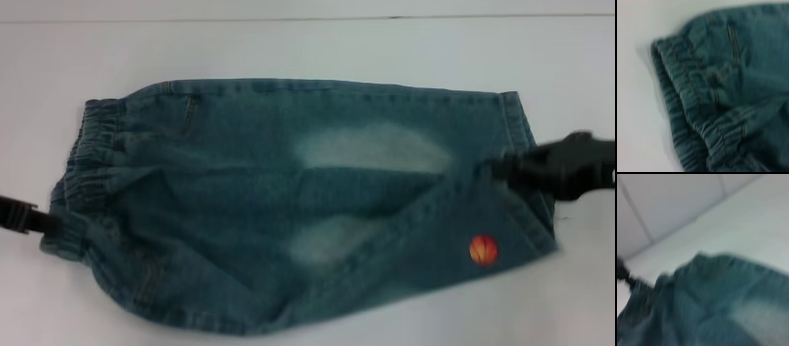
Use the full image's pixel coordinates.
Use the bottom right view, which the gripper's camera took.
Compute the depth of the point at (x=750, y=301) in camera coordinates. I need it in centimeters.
37.9 centimetres
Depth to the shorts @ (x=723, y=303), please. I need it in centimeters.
39.9 centimetres
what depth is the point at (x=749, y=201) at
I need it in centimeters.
84.5 centimetres
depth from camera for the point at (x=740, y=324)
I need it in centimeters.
34.1 centimetres
